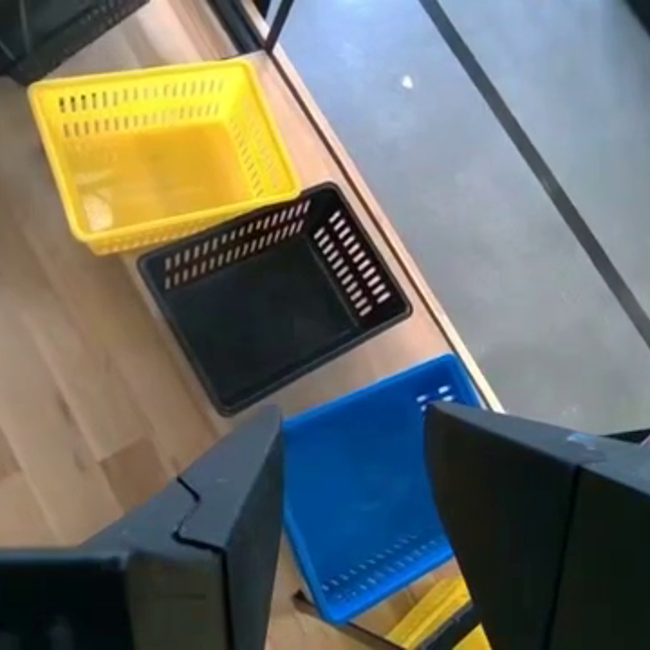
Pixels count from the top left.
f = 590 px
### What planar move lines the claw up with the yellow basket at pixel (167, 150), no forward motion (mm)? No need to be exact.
left by 128, up by 22

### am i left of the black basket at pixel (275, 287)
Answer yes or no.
no

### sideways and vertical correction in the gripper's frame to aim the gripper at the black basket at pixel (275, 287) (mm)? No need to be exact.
left by 36, down by 80

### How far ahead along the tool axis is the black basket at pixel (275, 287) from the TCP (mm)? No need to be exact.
355

